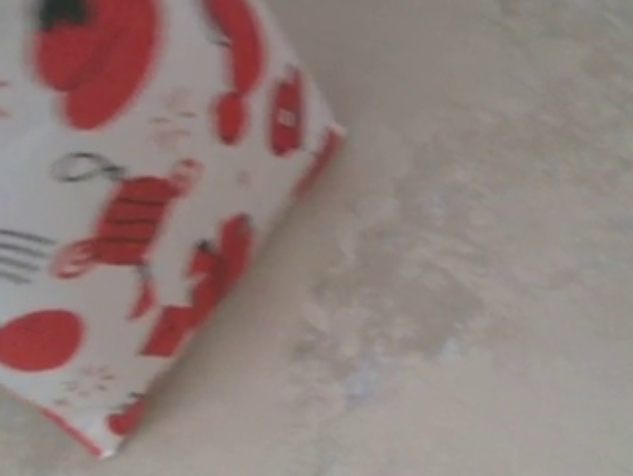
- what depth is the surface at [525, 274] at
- The camera is 345 millimetres from the surface at [525, 274].
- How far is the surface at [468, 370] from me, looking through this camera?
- Approximately 331 millimetres.
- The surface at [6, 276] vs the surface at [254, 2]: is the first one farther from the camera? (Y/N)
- N.
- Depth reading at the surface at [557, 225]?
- Estimated at 352 millimetres.
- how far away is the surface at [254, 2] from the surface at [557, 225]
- About 164 millimetres apart.
